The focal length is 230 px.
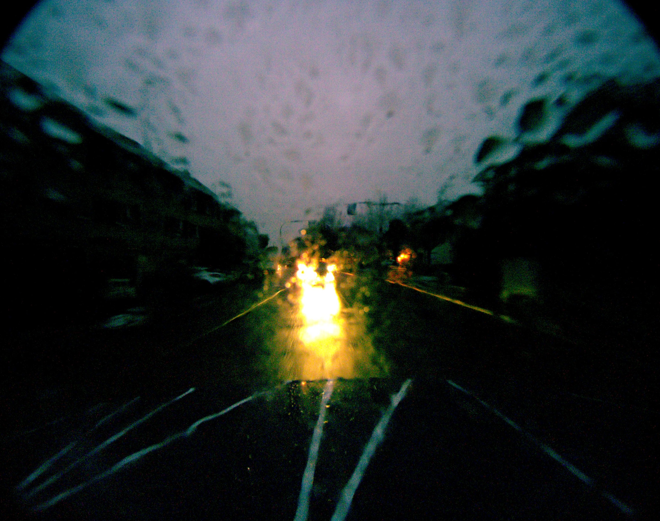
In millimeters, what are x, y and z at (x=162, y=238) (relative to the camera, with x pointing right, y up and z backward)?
(-11209, 1651, -15359)

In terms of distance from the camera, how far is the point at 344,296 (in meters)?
11.3

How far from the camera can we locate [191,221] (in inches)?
741

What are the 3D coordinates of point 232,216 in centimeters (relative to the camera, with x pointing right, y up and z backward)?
(-1159, 543, -2732)

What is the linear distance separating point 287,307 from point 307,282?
36.3 ft

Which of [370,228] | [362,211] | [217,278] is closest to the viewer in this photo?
[217,278]

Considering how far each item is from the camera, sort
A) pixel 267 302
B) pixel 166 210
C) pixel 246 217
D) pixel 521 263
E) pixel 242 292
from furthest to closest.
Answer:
pixel 246 217 → pixel 166 210 → pixel 242 292 → pixel 267 302 → pixel 521 263

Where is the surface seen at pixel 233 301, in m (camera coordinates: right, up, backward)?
(-4.44, -1.72, -10.50)

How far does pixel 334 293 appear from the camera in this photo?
12640 millimetres

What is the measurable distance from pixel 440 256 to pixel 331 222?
20.0m

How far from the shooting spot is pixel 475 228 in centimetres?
873

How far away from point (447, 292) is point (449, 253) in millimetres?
30302

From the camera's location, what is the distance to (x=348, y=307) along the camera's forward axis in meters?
8.86

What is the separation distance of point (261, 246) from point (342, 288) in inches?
1673

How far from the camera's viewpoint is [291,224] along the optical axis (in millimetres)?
25069

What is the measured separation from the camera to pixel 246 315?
7856 millimetres

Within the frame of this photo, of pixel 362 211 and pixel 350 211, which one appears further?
pixel 362 211

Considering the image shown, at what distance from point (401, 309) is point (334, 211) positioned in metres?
35.3

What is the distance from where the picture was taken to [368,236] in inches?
966

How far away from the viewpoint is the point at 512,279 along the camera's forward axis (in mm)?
7056

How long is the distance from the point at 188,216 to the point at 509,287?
2087 cm

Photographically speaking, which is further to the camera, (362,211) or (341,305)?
(362,211)

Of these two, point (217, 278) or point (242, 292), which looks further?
point (242, 292)
